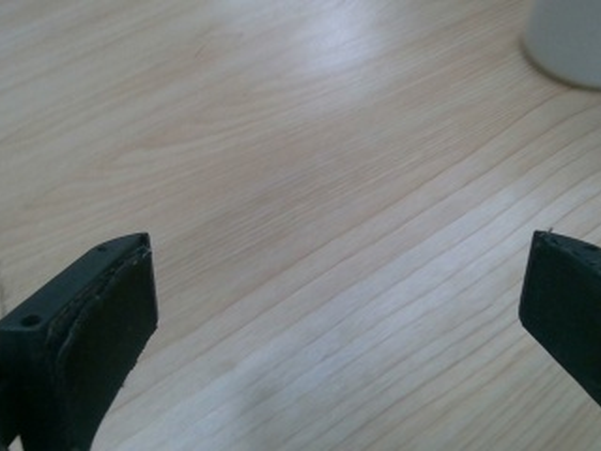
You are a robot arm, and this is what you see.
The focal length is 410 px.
Between the spot at pixel (462, 367) and the spot at pixel (91, 232), the lens is nearest to the spot at pixel (462, 367).
The z-distance from the camera to the spot at pixel (586, 64) is nineteen centimetres.
The nearer to the camera, of the spot at pixel (79, 151) and the spot at pixel (380, 200), is the spot at pixel (380, 200).
Between the spot at pixel (62, 51) and the spot at pixel (598, 47), the nearer to the camera turns out to be the spot at pixel (598, 47).
The Euclidean distance from the spot at pixel (462, 367) to the spot at pixel (598, 47) measures fifteen centimetres.
